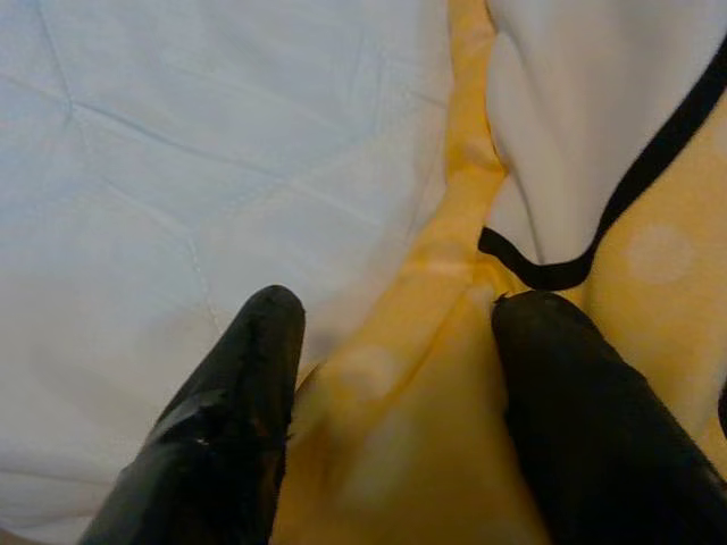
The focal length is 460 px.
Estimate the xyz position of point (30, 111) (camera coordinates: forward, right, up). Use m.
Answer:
(0.150, -0.109, 0.051)

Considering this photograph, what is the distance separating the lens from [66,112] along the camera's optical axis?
15.0 cm

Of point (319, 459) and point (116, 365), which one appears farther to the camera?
point (116, 365)

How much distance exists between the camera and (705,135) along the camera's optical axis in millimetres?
91

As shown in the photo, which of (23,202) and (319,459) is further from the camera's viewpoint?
(23,202)

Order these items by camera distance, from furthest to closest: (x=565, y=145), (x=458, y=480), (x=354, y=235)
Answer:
1. (x=354, y=235)
2. (x=565, y=145)
3. (x=458, y=480)

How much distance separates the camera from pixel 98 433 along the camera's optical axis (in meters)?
0.12

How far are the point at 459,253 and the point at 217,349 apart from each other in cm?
6.4

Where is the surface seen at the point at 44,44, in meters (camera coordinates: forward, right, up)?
(0.159, -0.110, 0.078)

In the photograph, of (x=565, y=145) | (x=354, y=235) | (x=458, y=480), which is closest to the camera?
(x=458, y=480)

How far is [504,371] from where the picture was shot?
0.320ft

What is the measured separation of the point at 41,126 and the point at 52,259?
0.159ft

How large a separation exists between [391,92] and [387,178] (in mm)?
33

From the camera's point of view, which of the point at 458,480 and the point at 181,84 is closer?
the point at 458,480

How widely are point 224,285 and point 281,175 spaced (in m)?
0.04

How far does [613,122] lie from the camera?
10.1cm

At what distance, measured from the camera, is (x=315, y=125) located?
0.485ft

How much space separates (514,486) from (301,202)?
0.09 m

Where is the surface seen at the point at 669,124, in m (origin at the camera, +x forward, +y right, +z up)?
(0.095, 0.063, 0.030)

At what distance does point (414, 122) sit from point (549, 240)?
0.06 m

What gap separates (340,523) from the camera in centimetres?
8.7

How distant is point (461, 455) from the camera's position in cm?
9.0

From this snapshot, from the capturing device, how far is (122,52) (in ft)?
0.52
